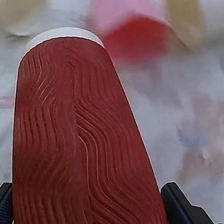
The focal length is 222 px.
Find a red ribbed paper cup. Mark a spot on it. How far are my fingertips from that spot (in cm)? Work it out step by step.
Where the fingertips would meet: at (91, 188), depth ≈ 12.9 cm
Red ribbed paper cup: at (80, 154), depth ≈ 8.2 cm
Ahead = object depth - fingertip depth = 8.2 - 12.9 = -4.7 cm
Right of the fingertips ≈ -0.4 cm
Down from the fingertips ≈ -2.7 cm
Total distance = √(ahead² + right² + down²) = √((-4.7)² + (-0.4)² + (-2.7)²) = 5.4 cm
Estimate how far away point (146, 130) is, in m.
0.185
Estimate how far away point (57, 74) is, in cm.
10.4
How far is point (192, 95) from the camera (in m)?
0.177
